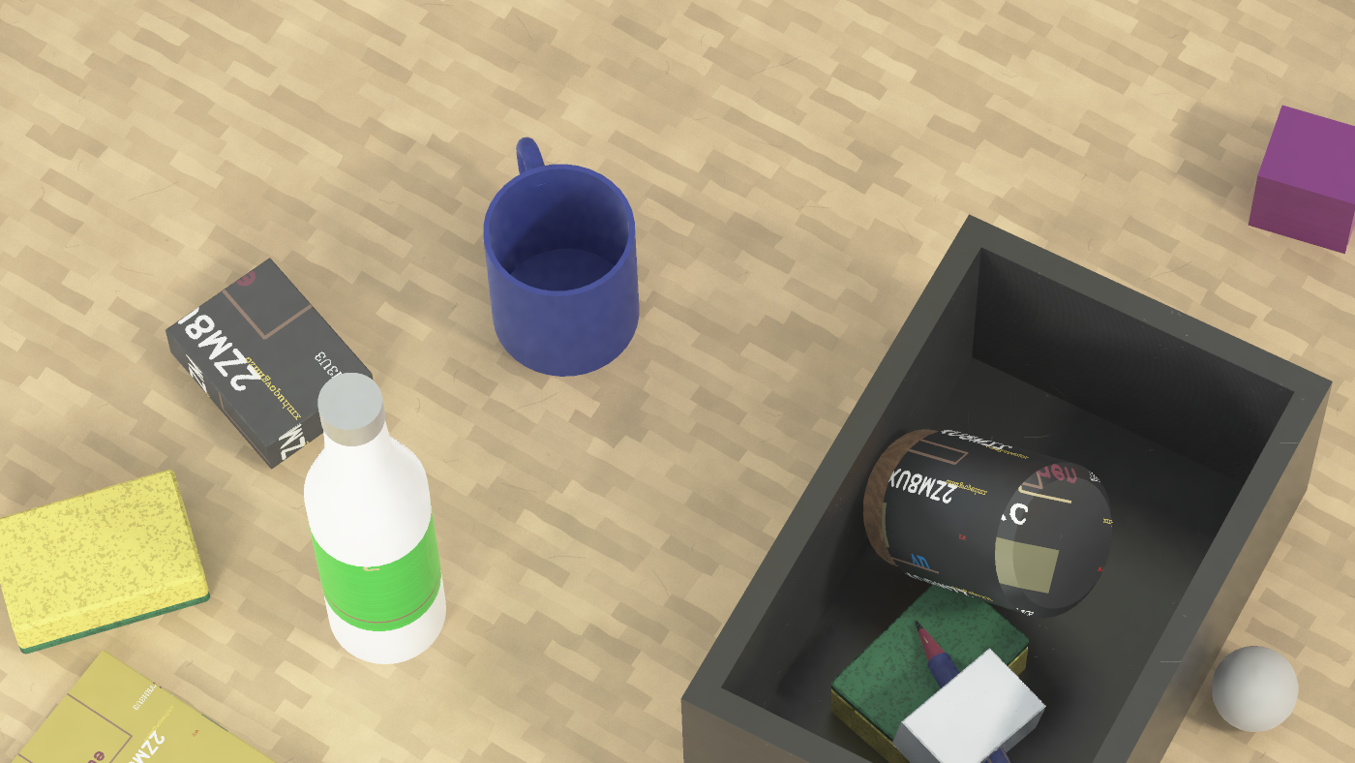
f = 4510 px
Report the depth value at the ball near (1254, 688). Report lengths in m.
Its depth is about 2.22 m.
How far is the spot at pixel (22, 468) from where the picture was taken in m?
Roughly 2.34 m.
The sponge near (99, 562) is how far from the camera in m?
I'd estimate 2.28 m.
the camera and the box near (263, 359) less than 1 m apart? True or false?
false
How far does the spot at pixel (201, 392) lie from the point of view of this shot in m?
About 2.36 m from the camera.
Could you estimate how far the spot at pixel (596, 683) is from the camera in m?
About 2.27 m from the camera.
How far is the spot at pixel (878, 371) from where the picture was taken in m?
About 2.22 m from the camera.
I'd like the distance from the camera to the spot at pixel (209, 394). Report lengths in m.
2.35 m, roughly.
